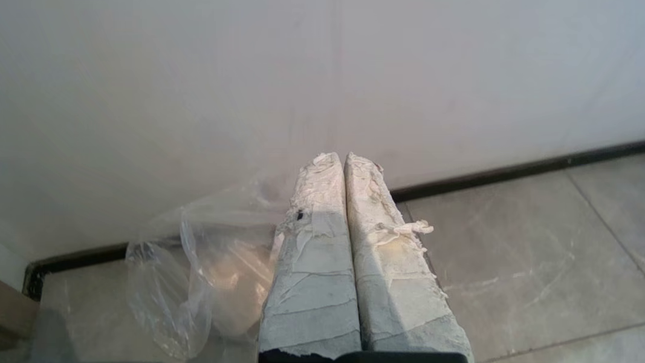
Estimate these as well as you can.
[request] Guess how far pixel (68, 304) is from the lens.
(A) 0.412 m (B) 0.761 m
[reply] B
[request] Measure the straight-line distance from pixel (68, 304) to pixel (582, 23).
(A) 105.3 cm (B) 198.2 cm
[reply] A
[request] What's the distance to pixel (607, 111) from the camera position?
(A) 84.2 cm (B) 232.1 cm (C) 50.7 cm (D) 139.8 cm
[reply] A
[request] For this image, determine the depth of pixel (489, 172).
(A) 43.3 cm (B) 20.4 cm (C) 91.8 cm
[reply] C
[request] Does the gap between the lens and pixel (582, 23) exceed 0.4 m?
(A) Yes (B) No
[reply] A
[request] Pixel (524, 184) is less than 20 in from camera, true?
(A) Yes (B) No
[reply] B
